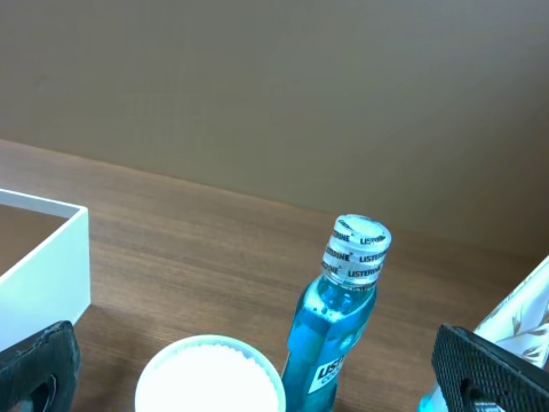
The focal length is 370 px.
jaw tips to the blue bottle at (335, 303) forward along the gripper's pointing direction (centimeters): 9
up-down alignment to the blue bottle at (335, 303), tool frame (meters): down: 0.06
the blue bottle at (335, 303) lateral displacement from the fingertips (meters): right: 0.04
